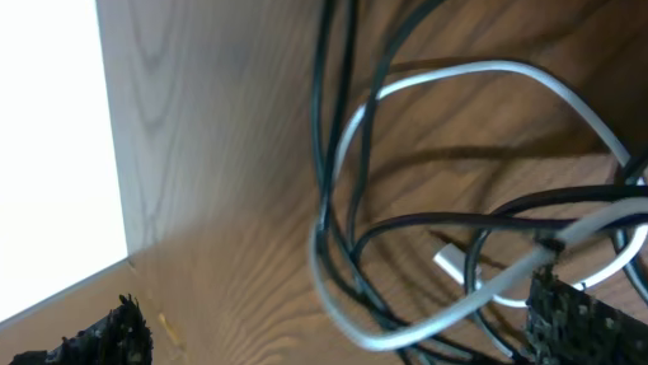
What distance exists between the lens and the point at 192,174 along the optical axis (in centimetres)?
37.4

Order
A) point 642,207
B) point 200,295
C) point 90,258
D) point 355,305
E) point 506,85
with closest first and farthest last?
1. point 642,207
2. point 506,85
3. point 355,305
4. point 200,295
5. point 90,258

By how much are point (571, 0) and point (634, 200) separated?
0.056 meters

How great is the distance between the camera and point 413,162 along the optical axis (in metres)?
0.176

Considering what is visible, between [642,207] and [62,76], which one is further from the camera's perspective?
[62,76]

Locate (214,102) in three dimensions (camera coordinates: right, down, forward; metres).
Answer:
(-0.076, -0.056, 0.287)

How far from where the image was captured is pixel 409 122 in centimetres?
16.9

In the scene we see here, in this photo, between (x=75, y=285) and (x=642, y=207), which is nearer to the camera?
(x=642, y=207)

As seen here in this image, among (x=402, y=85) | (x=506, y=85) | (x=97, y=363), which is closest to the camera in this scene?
(x=97, y=363)

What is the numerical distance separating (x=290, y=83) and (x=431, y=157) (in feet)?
0.290

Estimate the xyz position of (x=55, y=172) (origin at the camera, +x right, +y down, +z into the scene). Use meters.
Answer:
(-0.339, -0.013, 0.517)

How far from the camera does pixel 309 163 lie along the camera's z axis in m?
0.232

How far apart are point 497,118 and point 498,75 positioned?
0.015 m

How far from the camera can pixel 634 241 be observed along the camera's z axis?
0.120 meters

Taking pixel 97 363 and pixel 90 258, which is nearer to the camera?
pixel 97 363

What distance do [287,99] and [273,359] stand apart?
0.969 feet

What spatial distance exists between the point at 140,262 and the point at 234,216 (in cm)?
49.1

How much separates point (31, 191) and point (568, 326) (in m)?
0.604

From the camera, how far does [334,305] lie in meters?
0.274

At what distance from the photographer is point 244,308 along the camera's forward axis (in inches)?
16.32

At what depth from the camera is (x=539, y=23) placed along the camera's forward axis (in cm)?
11.9

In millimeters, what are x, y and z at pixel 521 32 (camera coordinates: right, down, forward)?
(60, -45, 124)

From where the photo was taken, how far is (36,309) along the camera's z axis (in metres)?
0.730
